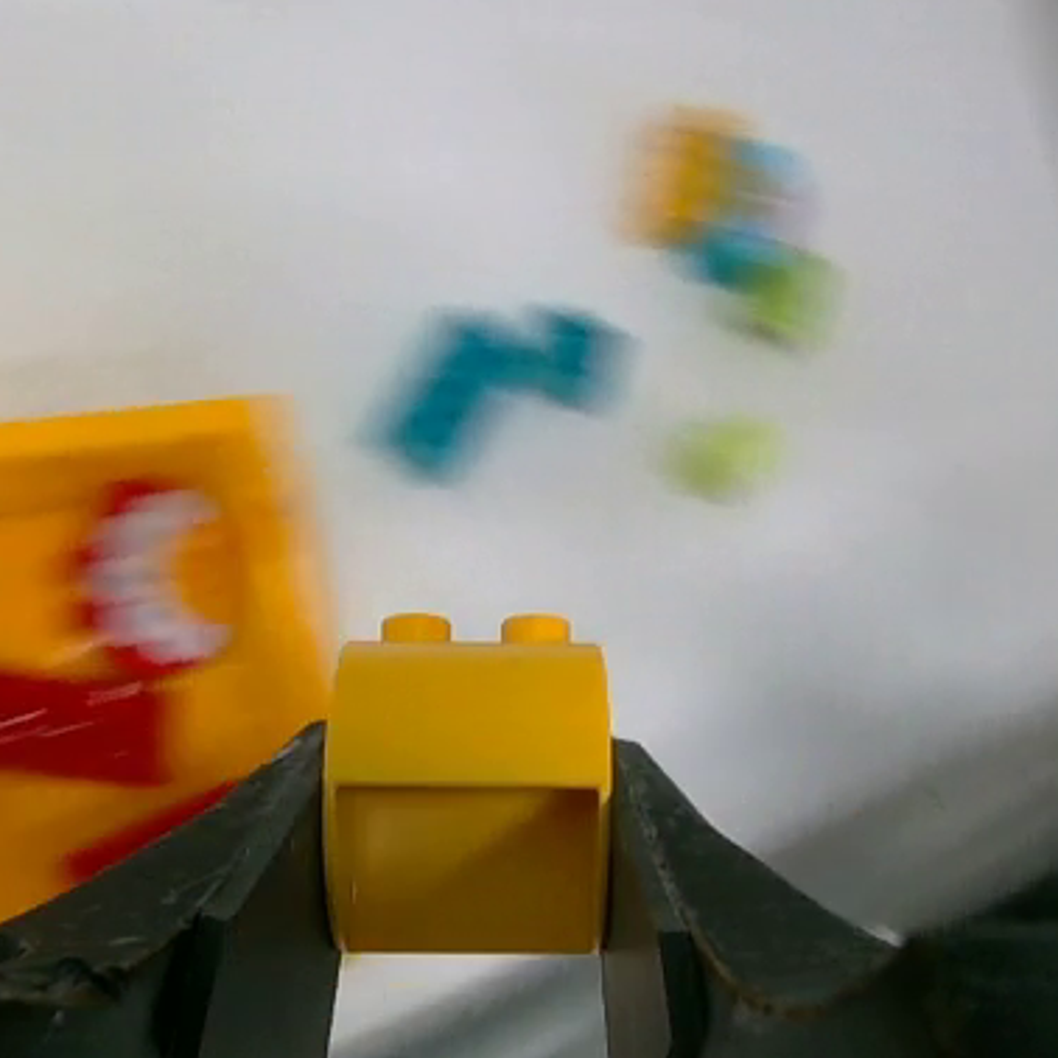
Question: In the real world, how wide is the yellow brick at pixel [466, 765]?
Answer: 1.2 inches.

